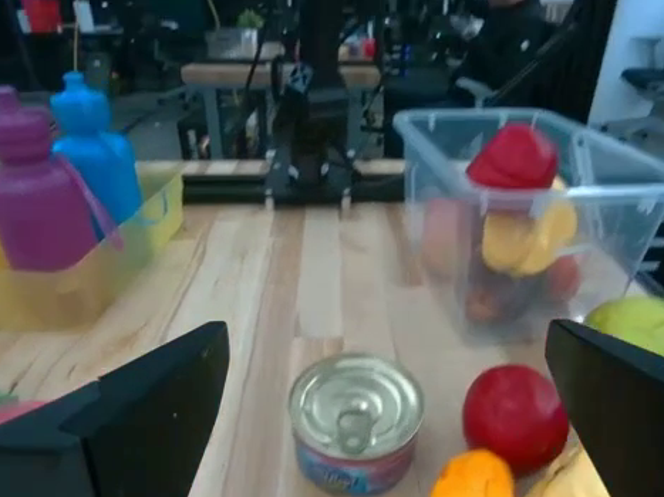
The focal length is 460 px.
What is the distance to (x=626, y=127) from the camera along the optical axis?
11.592ft

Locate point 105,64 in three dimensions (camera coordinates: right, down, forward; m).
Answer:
(-1.967, -1.606, 4.097)

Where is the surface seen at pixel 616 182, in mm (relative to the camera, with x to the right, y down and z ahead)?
(255, -59, 399)

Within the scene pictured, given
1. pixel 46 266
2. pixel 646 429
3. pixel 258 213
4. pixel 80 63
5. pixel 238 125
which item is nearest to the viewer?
pixel 646 429

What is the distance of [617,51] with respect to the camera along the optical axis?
132.01 inches

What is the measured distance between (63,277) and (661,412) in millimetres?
419

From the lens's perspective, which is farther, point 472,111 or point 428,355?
point 472,111

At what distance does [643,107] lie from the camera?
349.6cm

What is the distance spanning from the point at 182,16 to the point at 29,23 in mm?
1146

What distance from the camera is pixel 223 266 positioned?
1.694ft

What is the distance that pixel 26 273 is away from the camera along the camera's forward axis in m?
0.385

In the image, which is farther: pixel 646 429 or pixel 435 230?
pixel 435 230

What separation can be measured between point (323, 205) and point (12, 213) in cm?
37.7

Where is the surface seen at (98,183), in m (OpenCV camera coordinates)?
(-0.220, -0.061, 0.444)

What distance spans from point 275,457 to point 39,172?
0.942 feet

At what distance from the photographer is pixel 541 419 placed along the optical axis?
26.5 cm

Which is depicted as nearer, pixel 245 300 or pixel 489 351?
pixel 489 351

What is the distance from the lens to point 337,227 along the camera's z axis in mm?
600

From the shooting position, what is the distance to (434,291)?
0.461 m

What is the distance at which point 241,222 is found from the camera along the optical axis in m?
0.615

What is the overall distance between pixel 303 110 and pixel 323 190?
0.380ft

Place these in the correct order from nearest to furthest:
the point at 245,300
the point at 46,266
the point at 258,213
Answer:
the point at 46,266 < the point at 245,300 < the point at 258,213

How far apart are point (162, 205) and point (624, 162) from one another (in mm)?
475
